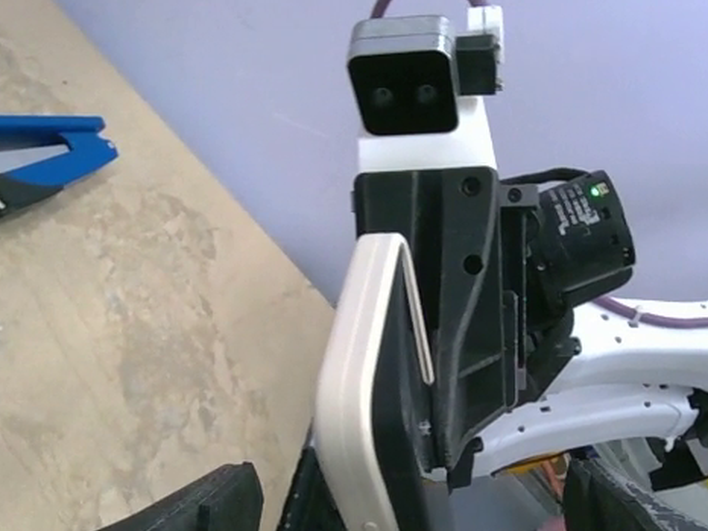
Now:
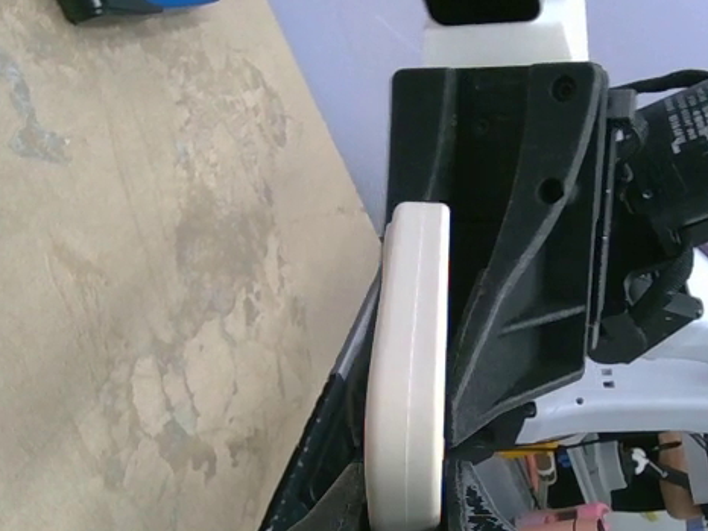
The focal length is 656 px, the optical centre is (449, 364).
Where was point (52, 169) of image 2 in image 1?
out of view
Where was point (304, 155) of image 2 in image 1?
[238, 258]
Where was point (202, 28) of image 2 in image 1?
[111, 182]
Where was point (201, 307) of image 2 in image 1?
[156, 429]
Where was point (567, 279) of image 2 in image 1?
moved
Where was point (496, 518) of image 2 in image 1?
on the gripper
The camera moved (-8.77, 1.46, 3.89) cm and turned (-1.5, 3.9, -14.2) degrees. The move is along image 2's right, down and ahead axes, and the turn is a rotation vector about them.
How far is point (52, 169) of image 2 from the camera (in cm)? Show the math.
In image 1: out of view, so can't triangulate
Depth: about 32.7 cm
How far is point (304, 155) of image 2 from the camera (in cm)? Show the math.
In image 1: (238, 258)
Lens distortion: small
Without the rotation = (238, 258) rotated by (1.5, -3.9, 14.2) degrees = (223, 182)
Shift in x = 223 - 304 = -81 px
Pixels from centre = 223 - 449 = -226 px
Depth = (focal length * move right - pixels from centre * move ahead) / shift = (656 * (-8.77) - (-226) * 3.89) / (-81) = (-5753.12 - (-879.14)) / (-81) = -4873.98 / (-81) = 60.2 cm
